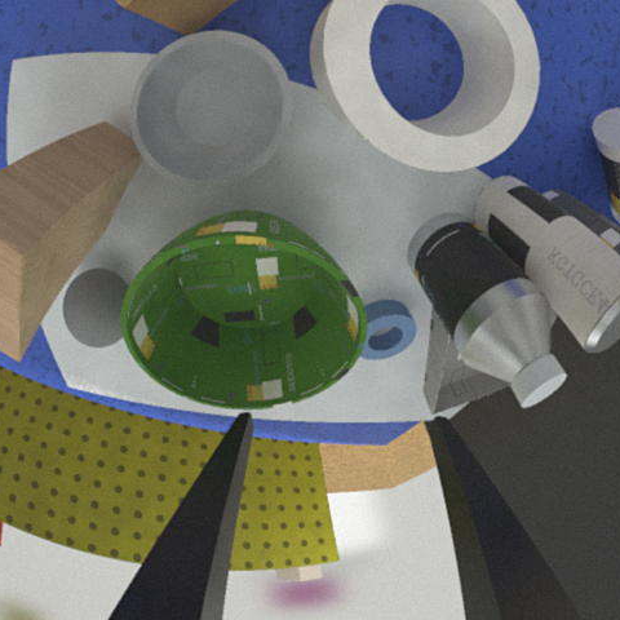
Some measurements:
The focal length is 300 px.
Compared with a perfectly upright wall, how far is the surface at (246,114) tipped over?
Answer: 89°
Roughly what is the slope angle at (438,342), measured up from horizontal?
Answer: 90°
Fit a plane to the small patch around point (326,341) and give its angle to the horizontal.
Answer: 75°
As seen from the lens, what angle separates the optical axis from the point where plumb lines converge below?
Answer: 43°
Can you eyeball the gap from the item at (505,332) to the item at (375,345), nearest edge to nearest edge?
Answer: 1.1in
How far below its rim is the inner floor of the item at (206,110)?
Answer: 0.9in
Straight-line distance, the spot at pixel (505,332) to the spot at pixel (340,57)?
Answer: 5.8in
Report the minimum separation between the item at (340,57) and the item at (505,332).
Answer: 2.1in
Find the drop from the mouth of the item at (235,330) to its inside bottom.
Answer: 2.5in
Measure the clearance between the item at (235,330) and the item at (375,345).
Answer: 1.4in
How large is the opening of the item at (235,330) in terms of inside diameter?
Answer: 5.3in
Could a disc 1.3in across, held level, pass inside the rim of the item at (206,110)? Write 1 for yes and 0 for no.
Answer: 1
